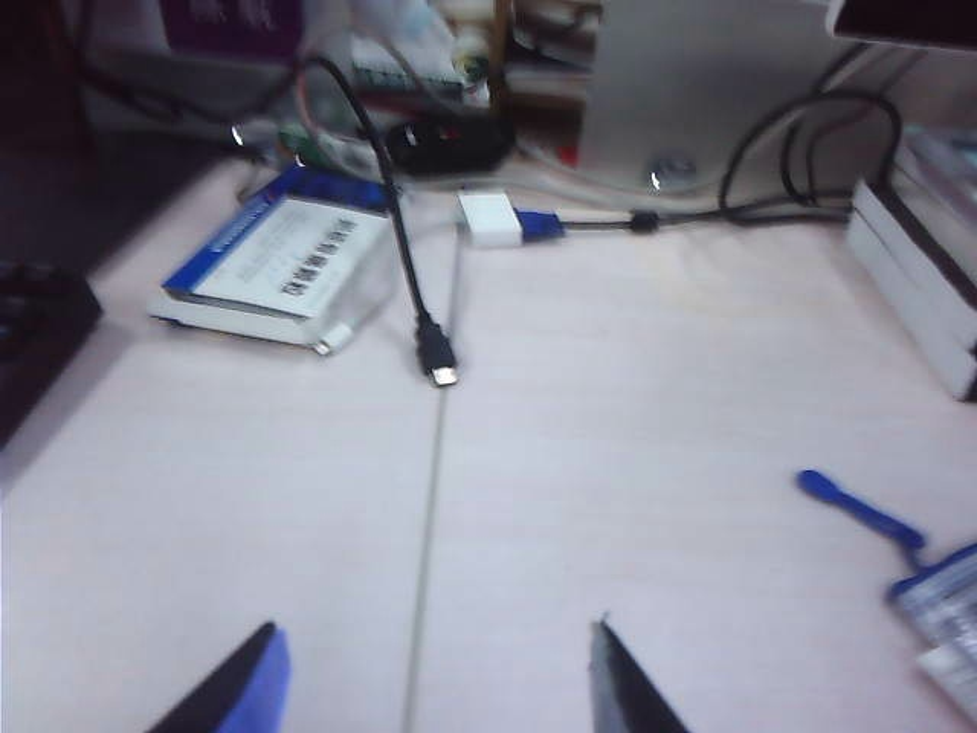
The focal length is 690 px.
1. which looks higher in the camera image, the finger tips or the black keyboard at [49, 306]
the black keyboard at [49, 306]
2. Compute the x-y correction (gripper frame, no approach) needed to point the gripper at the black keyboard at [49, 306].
9.0 inches to the left and 2.7 inches down
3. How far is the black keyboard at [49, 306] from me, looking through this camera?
14.3 inches
